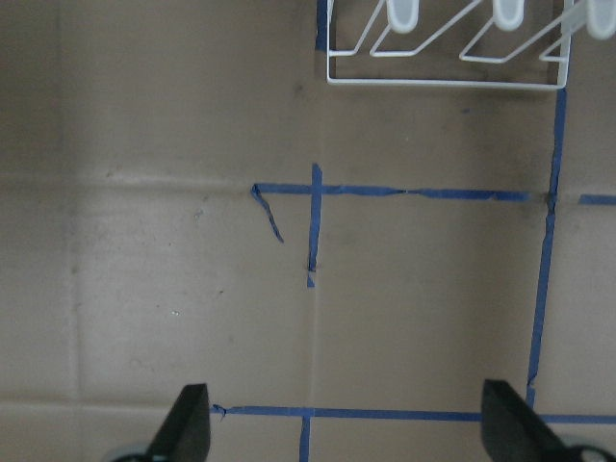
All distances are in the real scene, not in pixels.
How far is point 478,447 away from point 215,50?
50.1 centimetres

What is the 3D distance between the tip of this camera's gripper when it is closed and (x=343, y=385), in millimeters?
339

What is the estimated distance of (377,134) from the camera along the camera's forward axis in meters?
0.45

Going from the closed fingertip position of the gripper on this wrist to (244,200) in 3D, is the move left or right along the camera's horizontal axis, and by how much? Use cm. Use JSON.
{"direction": "left", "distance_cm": 7.8}

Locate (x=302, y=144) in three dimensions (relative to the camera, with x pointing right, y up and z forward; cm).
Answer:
(-0.7, 8.6, 44.5)

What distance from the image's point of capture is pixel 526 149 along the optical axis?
44.8 cm

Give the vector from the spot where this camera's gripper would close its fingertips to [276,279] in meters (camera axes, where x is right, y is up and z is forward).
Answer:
(-0.046, 0.007, 0.304)

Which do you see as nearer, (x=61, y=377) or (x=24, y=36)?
(x=24, y=36)

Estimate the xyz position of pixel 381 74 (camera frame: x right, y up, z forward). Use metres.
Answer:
(0.070, 0.152, 0.436)

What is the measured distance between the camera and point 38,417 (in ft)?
1.58

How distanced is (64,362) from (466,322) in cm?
42.8

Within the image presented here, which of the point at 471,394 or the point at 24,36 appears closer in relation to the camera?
the point at 24,36

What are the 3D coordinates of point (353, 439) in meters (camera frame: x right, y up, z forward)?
(0.048, -0.228, 0.489)

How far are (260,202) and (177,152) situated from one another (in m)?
0.10

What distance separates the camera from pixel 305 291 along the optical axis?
0.47 m

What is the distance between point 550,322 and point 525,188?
147 mm

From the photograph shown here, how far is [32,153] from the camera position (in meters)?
0.44

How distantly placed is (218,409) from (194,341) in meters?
0.08

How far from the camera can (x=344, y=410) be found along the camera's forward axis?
485mm

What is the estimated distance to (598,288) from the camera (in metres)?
0.47

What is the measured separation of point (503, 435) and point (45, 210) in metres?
0.46

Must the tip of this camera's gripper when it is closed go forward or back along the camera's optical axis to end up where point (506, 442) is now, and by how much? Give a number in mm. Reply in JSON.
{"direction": "back", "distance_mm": 33}

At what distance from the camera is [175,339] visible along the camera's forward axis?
0.47 m

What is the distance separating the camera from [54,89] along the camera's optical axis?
435mm
